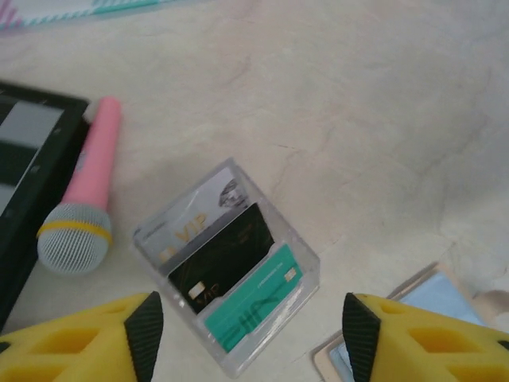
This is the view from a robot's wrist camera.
Query: For alignment with the card holder @ (x=237, y=324), what lateral step should the arm take? Answer in a sentence.
Result: Compared with the fingertips, the card holder @ (x=237, y=324) sits off to the side by 0.4 inches to the left.
Query: Please say if the dark card is on the left or right of the tool. Answer in a sentence.
Result: To center on the dark card, the arm must translate left.
Query: Up or down, going by the wrist camera, to point the end effector at the card holder @ (x=237, y=324)? Answer in a sentence.
Result: In this camera frame, the fingers aim at the card holder @ (x=237, y=324) once they move down.
